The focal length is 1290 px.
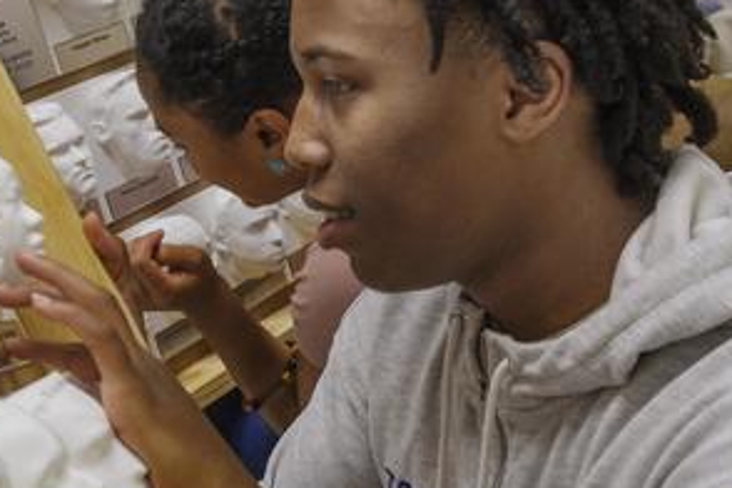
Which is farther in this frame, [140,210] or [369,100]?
[140,210]

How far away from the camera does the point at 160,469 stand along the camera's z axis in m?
0.79

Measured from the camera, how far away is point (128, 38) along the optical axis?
60.5 inches

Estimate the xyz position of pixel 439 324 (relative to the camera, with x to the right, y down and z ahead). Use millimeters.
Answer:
(57, 64, 1046)

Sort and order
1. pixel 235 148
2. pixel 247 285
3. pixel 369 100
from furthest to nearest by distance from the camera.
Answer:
pixel 247 285 > pixel 235 148 > pixel 369 100

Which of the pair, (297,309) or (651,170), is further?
(297,309)

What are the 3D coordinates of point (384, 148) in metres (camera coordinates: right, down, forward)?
(0.01, -0.06, 0.82)

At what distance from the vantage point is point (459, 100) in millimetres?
823

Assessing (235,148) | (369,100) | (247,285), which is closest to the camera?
(369,100)

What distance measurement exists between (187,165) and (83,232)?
1.62ft

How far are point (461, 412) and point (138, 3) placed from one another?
30.0 inches

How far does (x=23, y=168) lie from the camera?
1036 millimetres

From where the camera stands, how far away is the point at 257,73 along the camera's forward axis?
4.26ft

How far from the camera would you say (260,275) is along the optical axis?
1601 millimetres

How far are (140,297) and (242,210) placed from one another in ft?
0.85

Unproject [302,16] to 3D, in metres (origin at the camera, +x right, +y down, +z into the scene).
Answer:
(-0.04, -0.15, 0.86)

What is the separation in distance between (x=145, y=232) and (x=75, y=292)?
640 mm

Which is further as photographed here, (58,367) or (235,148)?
(235,148)

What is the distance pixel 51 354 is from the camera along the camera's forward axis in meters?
0.87

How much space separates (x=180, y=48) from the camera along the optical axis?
4.27ft

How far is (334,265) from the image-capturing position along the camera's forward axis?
1.32 meters

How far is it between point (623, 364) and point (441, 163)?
0.17 m

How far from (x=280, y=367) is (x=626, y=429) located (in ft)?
2.15
